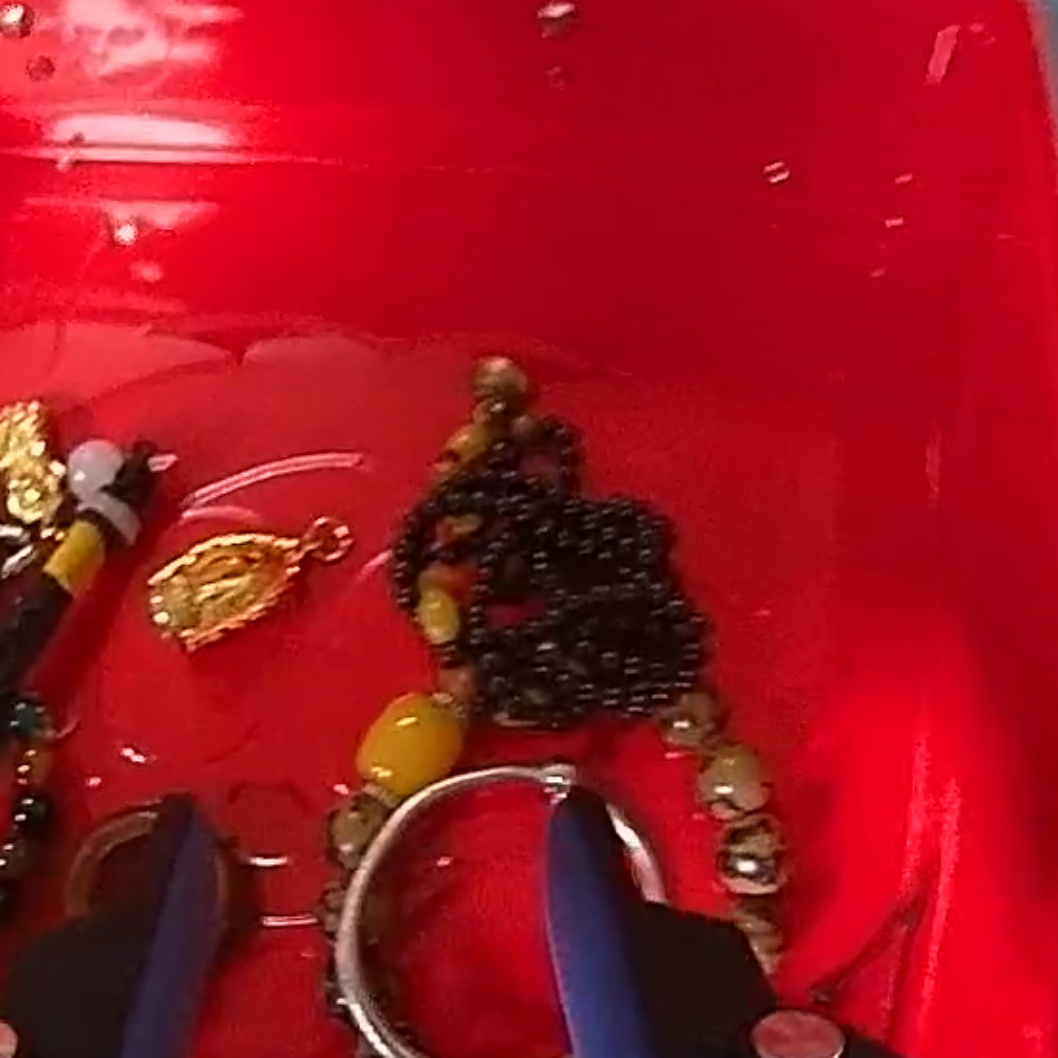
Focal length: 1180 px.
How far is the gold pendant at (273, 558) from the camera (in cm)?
19.1
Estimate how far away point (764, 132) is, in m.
0.186
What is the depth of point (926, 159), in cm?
17.3
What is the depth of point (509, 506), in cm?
17.2
